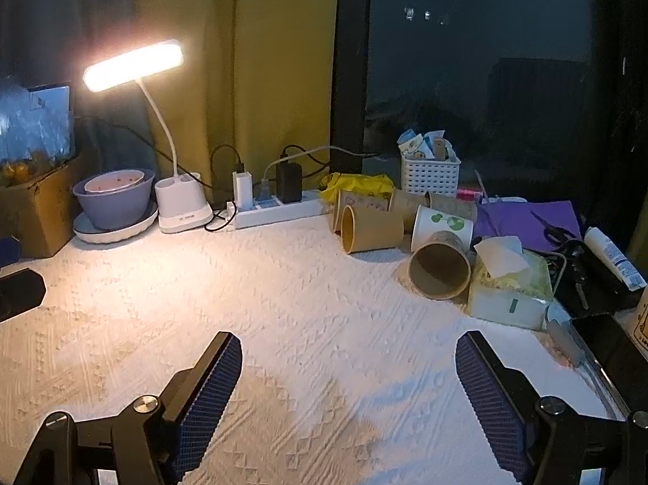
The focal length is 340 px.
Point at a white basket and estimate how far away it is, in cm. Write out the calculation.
Location: (420, 175)
Opposite edges: (401, 172), (458, 174)
Size in pixels = sqrt((458 - 401)^2 + (174 - 172)^2) = 57 px
True size: about 9.9 cm
Depth = focal length * true size / size in pixels = 340 * 9.9 / 57 = 59.1 cm
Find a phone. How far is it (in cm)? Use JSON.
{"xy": [621, 362], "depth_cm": 26.2}
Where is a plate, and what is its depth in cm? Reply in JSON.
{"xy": [85, 228], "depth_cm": 48.4}
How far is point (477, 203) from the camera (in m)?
0.591
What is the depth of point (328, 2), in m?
0.468
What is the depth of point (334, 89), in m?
0.599
